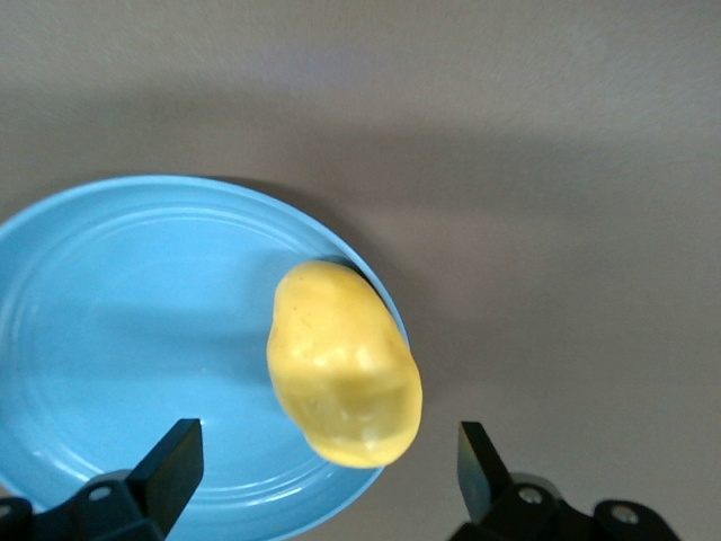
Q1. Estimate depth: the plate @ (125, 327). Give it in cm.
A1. About 20.3 cm.

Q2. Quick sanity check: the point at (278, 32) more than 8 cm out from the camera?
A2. yep

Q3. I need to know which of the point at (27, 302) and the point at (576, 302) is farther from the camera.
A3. That would be the point at (576, 302).

